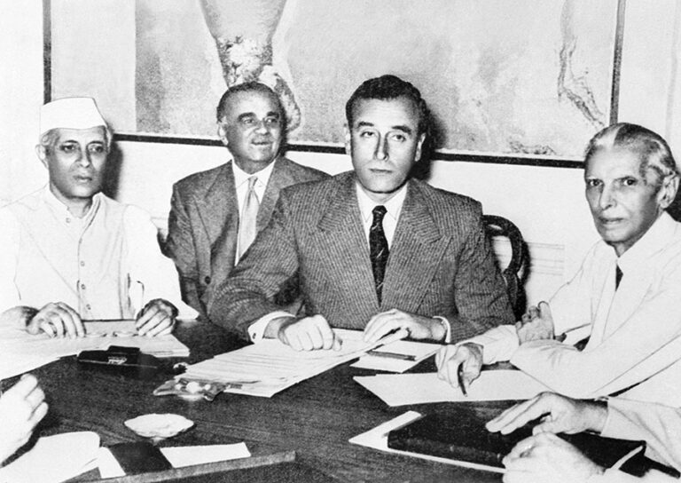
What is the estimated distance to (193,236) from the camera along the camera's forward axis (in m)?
2.57

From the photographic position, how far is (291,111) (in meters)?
2.56

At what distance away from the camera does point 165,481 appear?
80cm

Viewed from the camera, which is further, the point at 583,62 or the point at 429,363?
the point at 583,62

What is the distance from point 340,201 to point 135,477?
1.30 meters

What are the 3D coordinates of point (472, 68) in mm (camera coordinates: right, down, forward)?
(439, -575, 2324)

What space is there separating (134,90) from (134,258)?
75 cm

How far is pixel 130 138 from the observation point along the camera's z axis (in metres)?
2.65

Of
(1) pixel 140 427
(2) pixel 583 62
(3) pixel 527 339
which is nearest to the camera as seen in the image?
(1) pixel 140 427

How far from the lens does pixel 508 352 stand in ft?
4.84

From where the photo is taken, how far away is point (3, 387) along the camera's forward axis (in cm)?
125

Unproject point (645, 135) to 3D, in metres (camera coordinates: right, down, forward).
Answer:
(0.64, -0.22, 1.47)

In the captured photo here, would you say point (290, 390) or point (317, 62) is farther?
point (317, 62)

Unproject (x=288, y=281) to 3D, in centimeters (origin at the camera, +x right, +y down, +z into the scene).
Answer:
(-15, 12, 206)

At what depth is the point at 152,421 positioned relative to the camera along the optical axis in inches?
41.1

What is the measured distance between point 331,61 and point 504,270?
0.95 meters

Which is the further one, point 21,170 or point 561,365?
point 21,170

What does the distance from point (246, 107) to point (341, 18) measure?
478mm

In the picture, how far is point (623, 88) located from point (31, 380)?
173 cm

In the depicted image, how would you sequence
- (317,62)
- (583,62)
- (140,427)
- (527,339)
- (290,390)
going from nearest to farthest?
(140,427) → (290,390) → (527,339) → (583,62) → (317,62)

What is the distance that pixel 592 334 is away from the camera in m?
1.63

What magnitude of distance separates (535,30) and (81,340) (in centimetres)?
161

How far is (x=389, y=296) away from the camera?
1.98 meters
